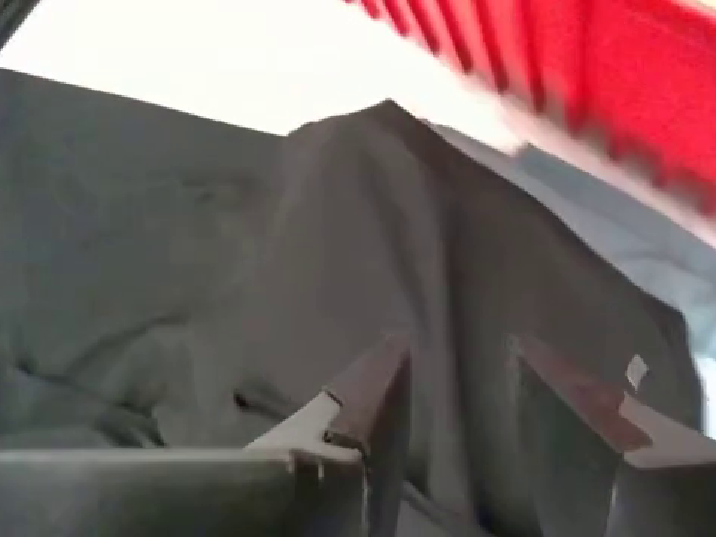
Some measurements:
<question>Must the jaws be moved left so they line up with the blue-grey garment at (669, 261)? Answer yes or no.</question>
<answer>no</answer>
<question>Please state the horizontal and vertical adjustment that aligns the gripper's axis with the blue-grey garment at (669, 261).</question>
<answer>Right by 150 millimetres; down by 47 millimetres.</answer>
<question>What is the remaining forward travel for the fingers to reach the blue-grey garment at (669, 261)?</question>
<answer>Approximately 193 millimetres.</answer>
